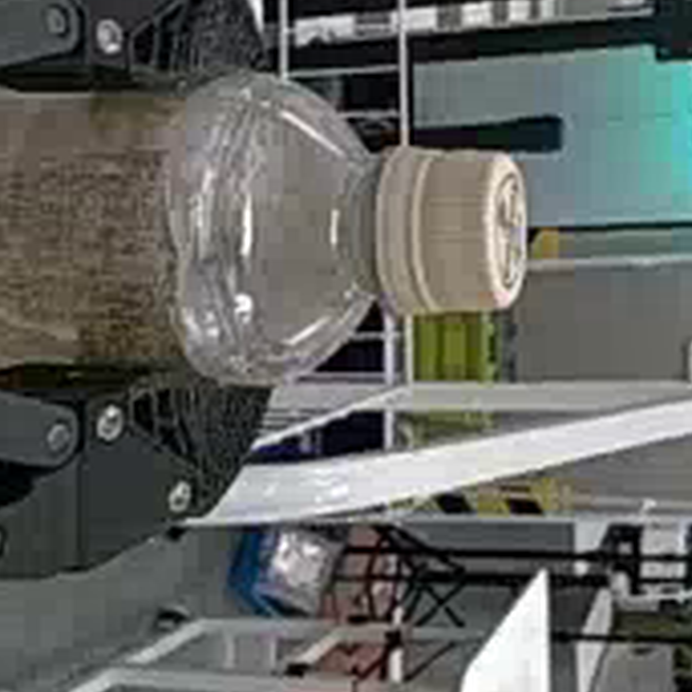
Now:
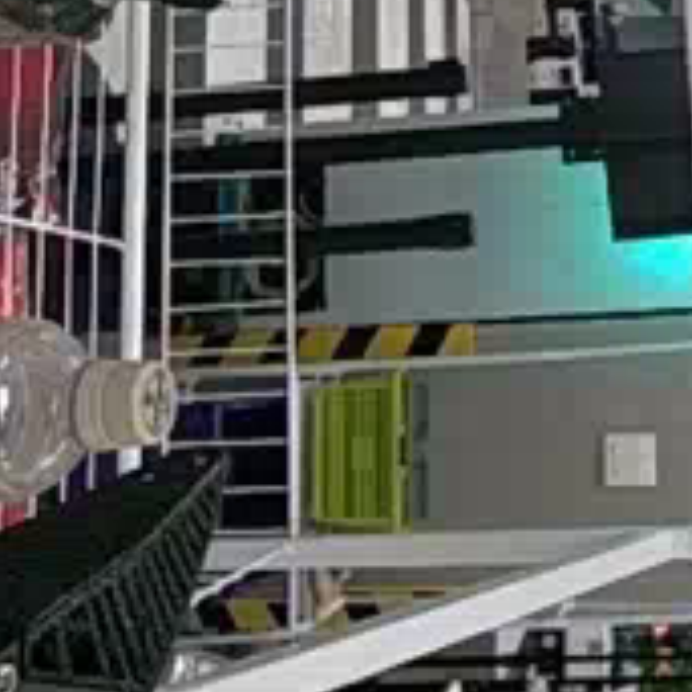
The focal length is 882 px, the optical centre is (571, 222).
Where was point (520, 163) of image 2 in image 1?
[610, 63]
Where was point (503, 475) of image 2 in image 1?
[588, 377]
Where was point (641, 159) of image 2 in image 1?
out of view
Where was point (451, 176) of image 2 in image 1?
[539, 76]
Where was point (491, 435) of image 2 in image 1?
[576, 338]
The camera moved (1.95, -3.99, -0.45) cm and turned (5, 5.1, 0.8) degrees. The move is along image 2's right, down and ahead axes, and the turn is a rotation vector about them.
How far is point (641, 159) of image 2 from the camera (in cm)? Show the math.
Match in image 1: out of view, so can't triangulate
Depth ≈ 145.6 cm
